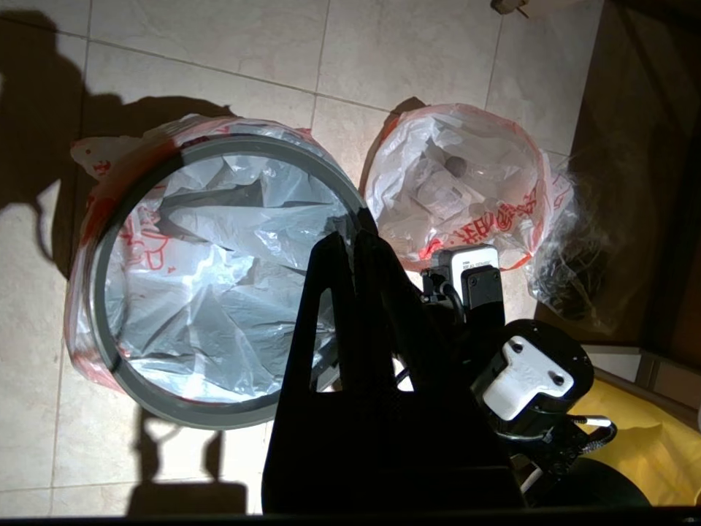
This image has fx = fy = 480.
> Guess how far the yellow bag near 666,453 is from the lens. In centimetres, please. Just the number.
70.5
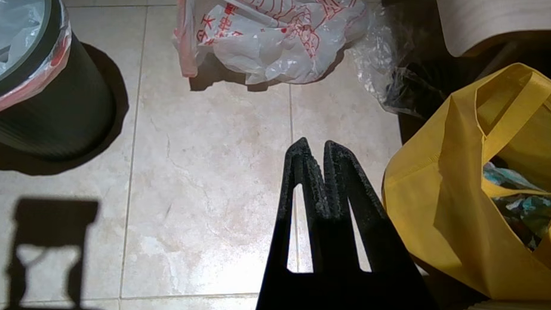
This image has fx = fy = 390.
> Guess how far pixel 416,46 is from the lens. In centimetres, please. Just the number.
74.3
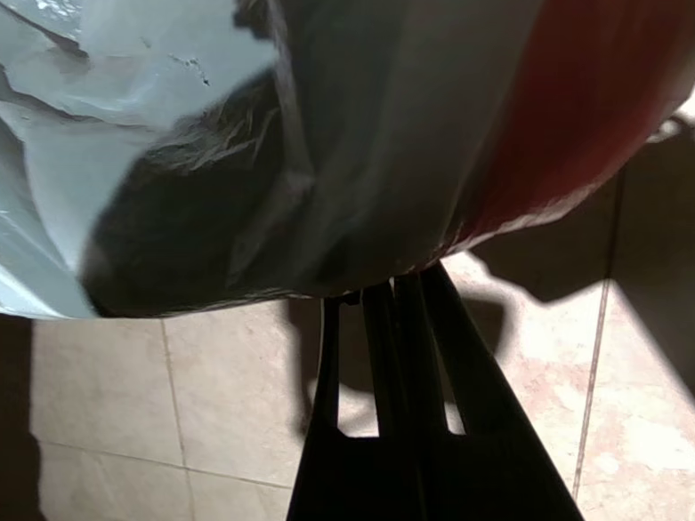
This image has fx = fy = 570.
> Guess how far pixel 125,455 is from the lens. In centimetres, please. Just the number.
49.9
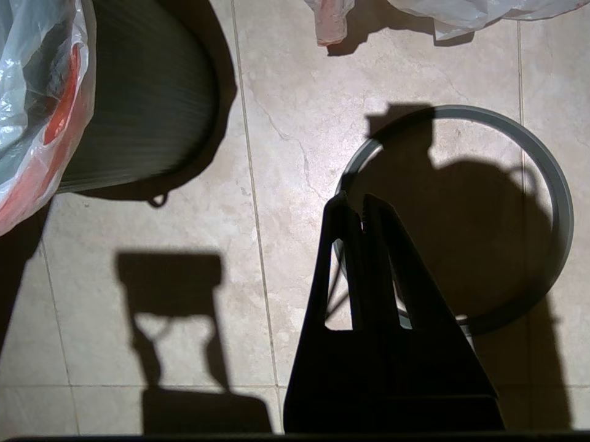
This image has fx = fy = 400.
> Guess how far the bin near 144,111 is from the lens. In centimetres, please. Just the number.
33.6
